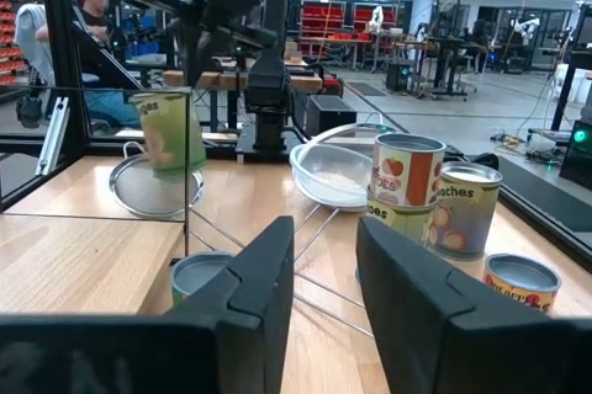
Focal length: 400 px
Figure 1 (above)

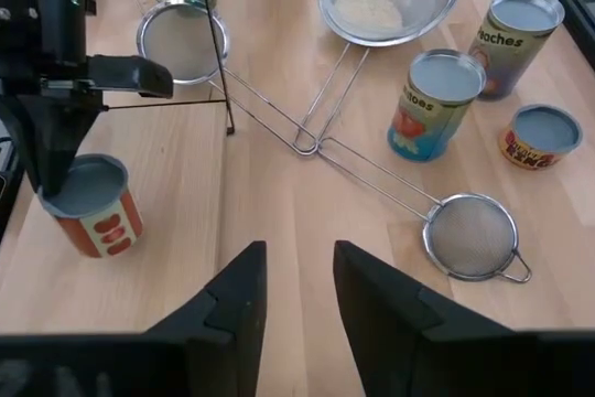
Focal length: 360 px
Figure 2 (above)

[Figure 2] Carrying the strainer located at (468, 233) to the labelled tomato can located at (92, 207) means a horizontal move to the left in the frame.
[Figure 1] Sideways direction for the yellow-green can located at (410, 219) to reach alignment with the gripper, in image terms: left.
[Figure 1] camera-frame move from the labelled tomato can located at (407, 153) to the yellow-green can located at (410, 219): 0.8 cm right, 6.0 cm down and 1.9 cm forward
